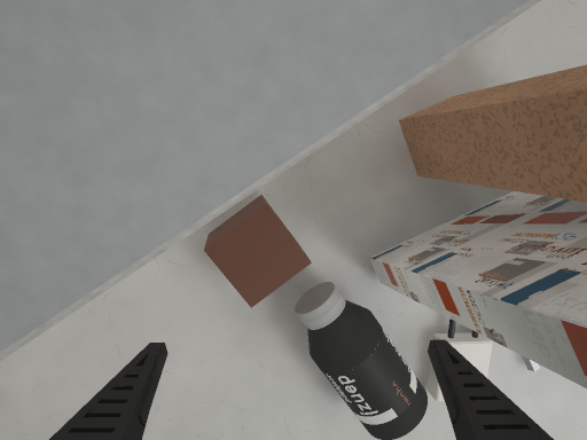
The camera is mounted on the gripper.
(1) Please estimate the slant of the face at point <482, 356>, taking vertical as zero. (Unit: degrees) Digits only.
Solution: 90
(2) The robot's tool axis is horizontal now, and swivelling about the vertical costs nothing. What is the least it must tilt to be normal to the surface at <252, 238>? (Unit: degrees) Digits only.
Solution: 90
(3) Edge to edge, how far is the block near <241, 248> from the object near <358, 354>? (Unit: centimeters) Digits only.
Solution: 2.6
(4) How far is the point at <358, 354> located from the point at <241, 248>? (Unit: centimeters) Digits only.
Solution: 9.5
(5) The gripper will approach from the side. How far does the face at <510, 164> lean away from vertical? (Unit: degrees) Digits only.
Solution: 0
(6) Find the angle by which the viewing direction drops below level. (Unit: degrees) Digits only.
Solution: 77
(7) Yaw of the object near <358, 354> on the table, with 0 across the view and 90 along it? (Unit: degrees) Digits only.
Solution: 56
